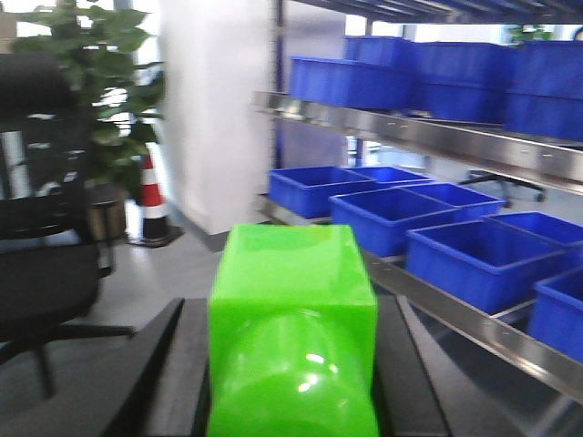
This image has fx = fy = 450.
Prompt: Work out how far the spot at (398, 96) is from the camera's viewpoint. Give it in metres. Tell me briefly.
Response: About 1.89 meters.

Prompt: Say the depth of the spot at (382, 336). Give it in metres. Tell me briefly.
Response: Maybe 0.10 meters.

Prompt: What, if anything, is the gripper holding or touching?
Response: The gripper appears to be holding a bright green, glossy object with rounded edges.

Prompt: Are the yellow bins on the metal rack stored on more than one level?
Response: The bins on the rack are blue rather than yellow, and they are stored on more than one level.

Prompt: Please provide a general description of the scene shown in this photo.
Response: The photo shows an indoor workspace with a metal rack holding many containers on the right and a black office chair on the left. A leafy plant and a traffic cone stand in the background. A glossy object appears in the foreground between the dark fingers of a gripper.

